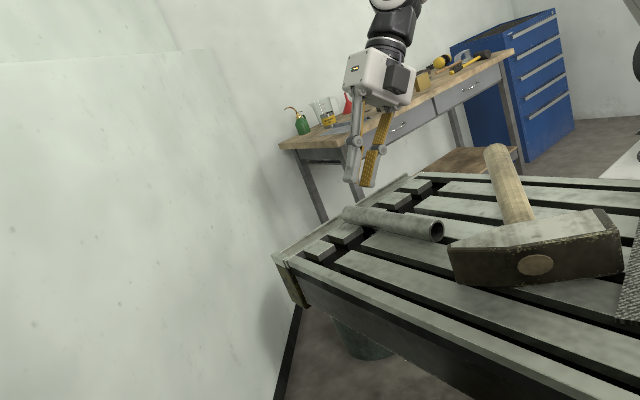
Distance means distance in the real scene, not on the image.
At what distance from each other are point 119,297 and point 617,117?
12.398 ft

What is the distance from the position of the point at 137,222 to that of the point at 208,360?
50.6cm

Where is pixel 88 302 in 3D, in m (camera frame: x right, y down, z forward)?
(-0.537, 0.238, 0.969)

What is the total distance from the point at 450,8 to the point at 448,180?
2968mm

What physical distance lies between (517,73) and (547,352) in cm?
306.3

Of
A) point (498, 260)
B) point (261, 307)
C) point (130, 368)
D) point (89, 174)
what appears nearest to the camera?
point (498, 260)

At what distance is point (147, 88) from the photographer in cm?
150.8

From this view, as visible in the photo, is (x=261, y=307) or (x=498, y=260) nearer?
(x=498, y=260)

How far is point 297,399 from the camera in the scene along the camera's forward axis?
5.842ft

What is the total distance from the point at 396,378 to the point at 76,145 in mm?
1416

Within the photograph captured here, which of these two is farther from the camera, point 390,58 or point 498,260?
point 390,58

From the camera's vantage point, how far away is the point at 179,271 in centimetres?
135.5

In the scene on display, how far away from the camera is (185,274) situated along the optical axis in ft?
4.535

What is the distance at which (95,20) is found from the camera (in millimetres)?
1554

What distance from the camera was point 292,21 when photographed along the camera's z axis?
249.9 cm

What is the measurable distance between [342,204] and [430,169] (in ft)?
2.424

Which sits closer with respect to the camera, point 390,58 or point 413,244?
point 413,244

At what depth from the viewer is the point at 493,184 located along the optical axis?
0.569 m

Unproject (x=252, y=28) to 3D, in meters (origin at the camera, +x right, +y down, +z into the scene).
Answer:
(-0.383, -0.973, 2.370)

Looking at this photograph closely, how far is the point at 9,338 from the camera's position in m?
0.772

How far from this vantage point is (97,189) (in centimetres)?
110.9

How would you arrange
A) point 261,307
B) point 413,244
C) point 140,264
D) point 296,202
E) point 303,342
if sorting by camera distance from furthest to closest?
point 296,202
point 303,342
point 261,307
point 140,264
point 413,244

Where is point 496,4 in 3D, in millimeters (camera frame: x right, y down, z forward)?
(1470, -1629, 3478)
